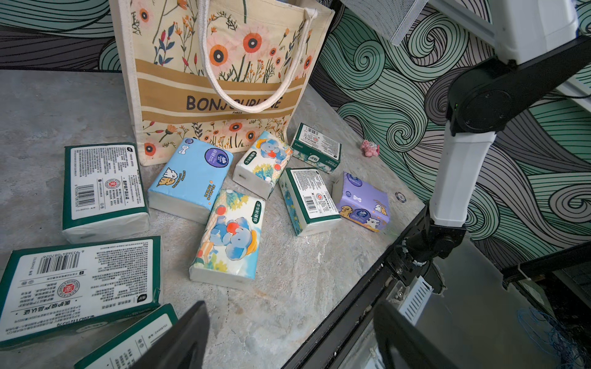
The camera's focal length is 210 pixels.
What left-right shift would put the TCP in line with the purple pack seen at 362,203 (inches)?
About 6.7 inches to the right, I think.
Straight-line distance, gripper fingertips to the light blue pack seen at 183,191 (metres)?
That's about 0.306 metres.
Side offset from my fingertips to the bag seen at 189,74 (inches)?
It's 6.3 inches to the left.
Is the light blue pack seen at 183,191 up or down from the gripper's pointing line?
Go down.
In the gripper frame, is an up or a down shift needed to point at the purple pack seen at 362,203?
Move the gripper down.
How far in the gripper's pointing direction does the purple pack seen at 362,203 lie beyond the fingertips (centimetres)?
36.5 centimetres more.
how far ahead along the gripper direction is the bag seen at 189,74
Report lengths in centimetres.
30.5 centimetres in the pointing direction.
